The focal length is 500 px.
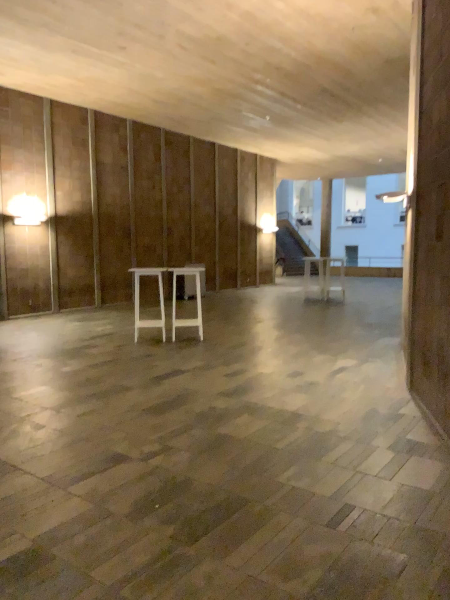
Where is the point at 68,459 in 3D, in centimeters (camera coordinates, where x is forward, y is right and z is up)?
(364, -114, -117)

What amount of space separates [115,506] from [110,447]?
0.87 meters

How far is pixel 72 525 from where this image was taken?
2.80 metres

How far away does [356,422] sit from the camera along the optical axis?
4320 mm

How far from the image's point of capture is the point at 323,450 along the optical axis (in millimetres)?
3775

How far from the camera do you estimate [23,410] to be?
470 centimetres

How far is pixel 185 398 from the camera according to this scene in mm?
4984

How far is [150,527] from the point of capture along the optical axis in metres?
2.78

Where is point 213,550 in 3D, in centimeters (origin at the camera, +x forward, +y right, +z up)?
(257, -6, -129)

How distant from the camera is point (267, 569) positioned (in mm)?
2424

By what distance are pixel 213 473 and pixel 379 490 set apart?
108cm

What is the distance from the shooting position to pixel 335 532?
2727 millimetres

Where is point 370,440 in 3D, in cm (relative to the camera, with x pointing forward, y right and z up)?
(393, 113, -111)

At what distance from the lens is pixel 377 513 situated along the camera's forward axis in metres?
2.91
